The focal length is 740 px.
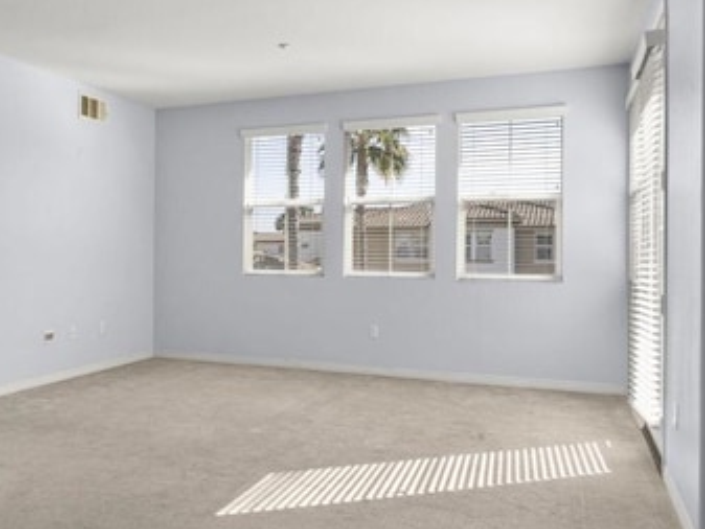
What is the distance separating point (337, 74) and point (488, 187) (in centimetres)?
166

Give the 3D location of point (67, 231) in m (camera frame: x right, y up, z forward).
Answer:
(-2.55, 0.30, 6.44)

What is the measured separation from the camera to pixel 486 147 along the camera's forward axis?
6.68 m

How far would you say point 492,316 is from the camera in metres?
6.61

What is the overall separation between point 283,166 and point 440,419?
10.6 ft

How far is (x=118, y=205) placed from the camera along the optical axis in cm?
719

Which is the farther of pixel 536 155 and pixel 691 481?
pixel 536 155

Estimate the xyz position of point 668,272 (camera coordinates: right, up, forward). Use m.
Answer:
(1.48, -0.03, 3.67)

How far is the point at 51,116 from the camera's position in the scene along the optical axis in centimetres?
622

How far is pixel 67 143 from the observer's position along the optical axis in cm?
643

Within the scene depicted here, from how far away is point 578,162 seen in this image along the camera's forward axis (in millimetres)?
6360

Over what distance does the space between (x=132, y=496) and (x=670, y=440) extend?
2.58 metres

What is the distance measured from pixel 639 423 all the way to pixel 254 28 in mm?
3740

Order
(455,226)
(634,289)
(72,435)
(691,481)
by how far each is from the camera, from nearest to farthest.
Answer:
(691,481), (72,435), (634,289), (455,226)

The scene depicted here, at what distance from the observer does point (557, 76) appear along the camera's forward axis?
6.42 m

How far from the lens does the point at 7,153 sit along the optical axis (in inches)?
226

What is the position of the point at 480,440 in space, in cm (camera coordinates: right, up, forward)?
(78, -109, 476)

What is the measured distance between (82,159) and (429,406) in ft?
12.4

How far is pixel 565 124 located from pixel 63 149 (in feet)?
14.2

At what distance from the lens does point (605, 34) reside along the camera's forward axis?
5392 millimetres

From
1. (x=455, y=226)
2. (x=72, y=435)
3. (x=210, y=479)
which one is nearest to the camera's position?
(x=210, y=479)

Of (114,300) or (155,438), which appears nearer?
(155,438)

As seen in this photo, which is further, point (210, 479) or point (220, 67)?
point (220, 67)
